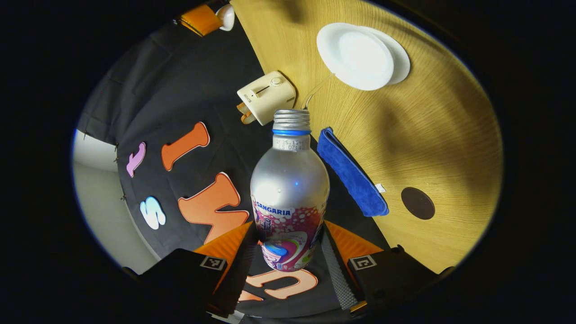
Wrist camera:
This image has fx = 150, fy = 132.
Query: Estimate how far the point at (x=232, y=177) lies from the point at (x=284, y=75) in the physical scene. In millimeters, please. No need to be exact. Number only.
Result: 436
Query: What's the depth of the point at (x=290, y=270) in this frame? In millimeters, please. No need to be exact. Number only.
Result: 112
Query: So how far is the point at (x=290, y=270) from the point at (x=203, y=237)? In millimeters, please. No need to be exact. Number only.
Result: 541
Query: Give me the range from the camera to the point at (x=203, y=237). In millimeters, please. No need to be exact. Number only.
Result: 452
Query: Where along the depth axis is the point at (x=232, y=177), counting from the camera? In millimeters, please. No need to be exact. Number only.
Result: 509
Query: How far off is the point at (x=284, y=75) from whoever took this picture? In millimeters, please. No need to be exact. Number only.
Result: 350
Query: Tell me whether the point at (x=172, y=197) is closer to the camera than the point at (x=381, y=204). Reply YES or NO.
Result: NO.
